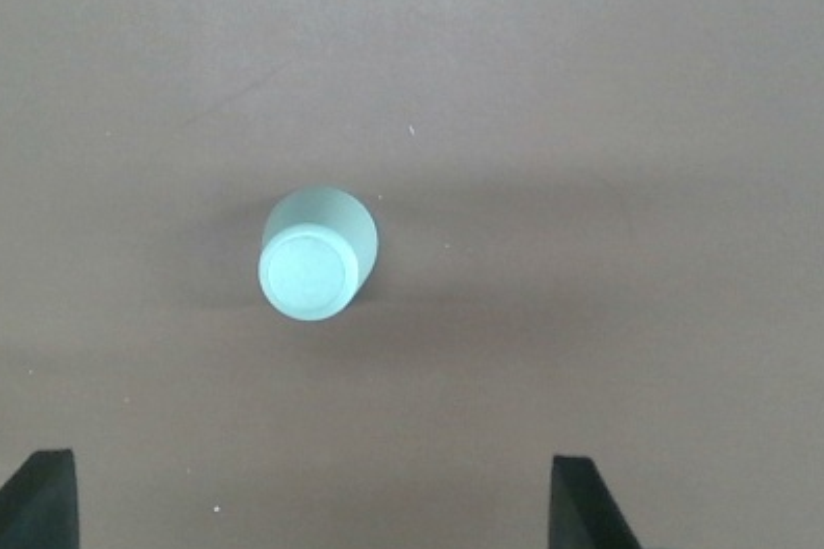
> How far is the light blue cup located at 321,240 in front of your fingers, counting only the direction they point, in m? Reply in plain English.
To be level with the light blue cup located at 321,240, the gripper must still advance 0.283 metres.
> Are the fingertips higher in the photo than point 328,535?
Yes.
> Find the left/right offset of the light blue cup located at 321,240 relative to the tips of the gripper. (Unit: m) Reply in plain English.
To be in line with the light blue cup located at 321,240, the fingertips should slide 0.016 metres left.
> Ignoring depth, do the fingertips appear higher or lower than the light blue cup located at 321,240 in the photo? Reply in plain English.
The fingertips are lower in the photo.
